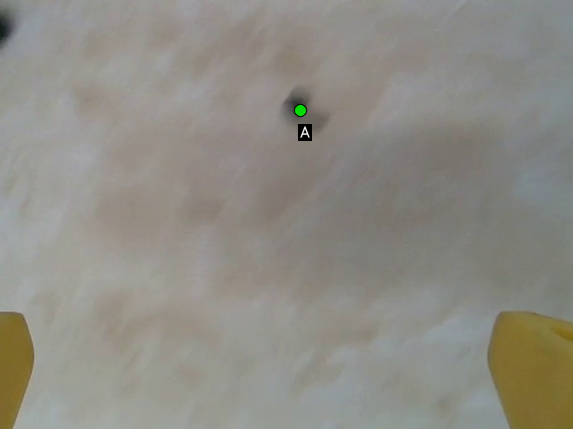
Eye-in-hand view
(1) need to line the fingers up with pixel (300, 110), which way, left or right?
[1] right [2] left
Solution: [1] right
